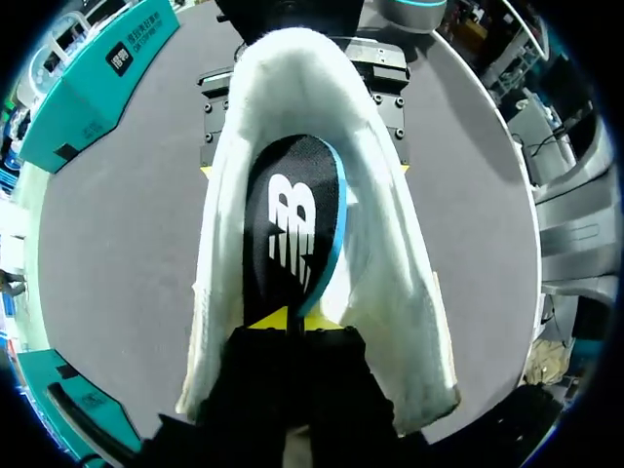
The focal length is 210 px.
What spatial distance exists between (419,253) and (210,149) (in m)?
0.120

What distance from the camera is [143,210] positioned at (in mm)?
156

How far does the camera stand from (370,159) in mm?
71

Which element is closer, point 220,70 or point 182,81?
point 220,70

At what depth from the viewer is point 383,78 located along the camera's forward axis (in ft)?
0.282

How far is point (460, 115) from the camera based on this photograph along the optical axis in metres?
0.178

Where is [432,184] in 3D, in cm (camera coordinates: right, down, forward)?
(11.8, -4.5, 16.1)

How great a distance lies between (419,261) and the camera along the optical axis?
0.060m

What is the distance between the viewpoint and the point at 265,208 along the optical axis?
9.6 centimetres

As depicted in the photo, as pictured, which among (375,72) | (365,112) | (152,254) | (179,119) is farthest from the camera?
(179,119)

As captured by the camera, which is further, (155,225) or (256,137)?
(155,225)

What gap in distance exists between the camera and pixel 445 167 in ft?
0.540

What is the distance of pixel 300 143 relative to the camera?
0.299ft

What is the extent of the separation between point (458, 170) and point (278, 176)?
0.191 meters

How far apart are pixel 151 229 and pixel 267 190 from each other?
0.138 meters

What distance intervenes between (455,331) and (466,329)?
0.017 m

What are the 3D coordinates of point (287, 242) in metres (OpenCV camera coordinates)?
(-0.008, 0.004, 0.096)

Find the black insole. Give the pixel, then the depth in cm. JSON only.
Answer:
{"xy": [292, 211], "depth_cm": 9.5}
